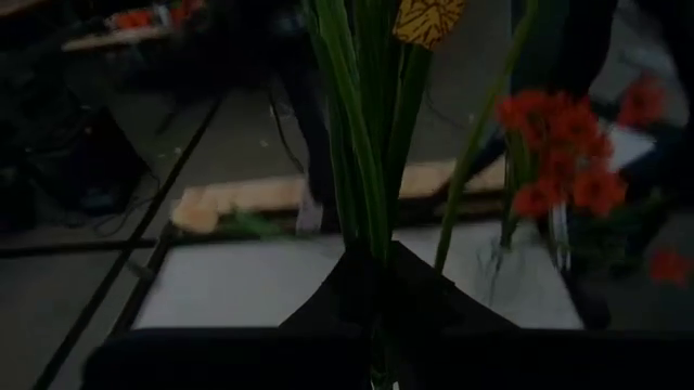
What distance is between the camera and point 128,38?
96.21 inches

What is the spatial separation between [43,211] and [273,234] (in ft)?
8.341

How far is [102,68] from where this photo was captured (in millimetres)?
3225

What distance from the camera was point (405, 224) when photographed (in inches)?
26.16

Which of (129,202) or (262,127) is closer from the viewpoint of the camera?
(129,202)

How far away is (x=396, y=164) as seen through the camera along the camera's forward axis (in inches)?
3.84

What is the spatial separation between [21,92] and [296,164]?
6.487ft

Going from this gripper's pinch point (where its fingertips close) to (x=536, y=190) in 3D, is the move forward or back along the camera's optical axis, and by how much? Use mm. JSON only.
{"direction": "forward", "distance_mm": 197}

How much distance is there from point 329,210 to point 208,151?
2.176 meters

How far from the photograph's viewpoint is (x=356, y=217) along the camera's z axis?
10.3 cm

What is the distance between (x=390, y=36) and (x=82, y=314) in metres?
2.159

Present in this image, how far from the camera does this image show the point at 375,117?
3.69 inches

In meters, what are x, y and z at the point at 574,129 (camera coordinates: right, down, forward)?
(0.209, -0.064, 0.324)

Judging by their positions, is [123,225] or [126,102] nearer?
[123,225]

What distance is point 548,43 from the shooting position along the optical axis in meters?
0.439

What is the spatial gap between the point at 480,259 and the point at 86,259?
2224mm

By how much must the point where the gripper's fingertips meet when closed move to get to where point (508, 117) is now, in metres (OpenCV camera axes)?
(0.151, -0.101, 0.245)

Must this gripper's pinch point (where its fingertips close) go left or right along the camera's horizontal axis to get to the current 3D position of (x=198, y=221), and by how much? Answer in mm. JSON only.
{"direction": "left", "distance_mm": 168}

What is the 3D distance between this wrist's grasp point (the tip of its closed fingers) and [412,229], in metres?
0.567

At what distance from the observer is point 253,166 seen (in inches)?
93.09

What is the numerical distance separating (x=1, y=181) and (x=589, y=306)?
10.110 ft

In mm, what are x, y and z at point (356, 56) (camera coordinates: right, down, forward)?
(2, -36, 90)

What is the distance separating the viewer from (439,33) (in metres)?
0.089

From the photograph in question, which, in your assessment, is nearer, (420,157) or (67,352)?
(67,352)

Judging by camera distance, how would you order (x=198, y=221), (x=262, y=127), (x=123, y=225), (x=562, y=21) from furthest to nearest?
(x=262, y=127) > (x=123, y=225) > (x=562, y=21) > (x=198, y=221)

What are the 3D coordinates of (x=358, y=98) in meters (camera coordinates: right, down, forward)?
(0.002, -0.026, 0.091)

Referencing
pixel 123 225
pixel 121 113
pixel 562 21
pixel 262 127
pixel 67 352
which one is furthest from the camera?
pixel 121 113
